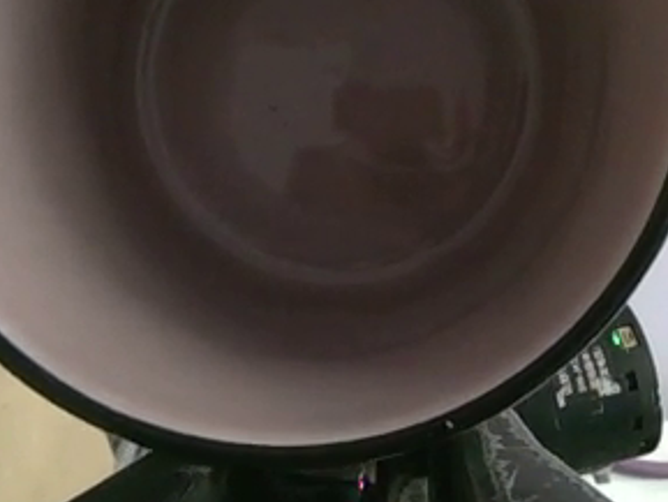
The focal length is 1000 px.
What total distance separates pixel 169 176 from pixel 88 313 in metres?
0.042

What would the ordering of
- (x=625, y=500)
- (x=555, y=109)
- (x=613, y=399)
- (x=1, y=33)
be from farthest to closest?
(x=625, y=500) → (x=613, y=399) → (x=555, y=109) → (x=1, y=33)

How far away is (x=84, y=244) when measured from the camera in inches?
5.04

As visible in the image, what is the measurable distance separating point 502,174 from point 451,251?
0.014 metres

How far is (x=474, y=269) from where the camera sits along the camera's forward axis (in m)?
0.145

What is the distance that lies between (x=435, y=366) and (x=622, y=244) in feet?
0.085

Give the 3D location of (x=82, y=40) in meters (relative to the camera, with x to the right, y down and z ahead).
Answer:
(-0.034, -0.029, 0.138)

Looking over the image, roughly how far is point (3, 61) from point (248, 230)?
49mm

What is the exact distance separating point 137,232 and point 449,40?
0.056 m

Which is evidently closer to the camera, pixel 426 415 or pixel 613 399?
pixel 426 415

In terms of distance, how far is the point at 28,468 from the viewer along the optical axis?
0.617m

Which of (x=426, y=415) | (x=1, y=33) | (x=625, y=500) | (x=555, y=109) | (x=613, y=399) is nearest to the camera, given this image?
(x=426, y=415)

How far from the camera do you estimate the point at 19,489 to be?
1.971ft

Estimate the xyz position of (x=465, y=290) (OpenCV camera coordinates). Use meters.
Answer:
(0.019, 0.006, 0.140)

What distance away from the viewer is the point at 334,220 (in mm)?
158

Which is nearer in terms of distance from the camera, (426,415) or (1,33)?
(426,415)

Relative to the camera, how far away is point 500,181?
0.153 m

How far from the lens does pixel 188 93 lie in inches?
6.13

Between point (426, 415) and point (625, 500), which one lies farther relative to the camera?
point (625, 500)

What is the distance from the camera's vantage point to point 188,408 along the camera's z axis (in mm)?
104

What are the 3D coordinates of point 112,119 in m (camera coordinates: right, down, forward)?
(-0.032, -0.019, 0.145)

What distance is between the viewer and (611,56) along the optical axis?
4.83 inches
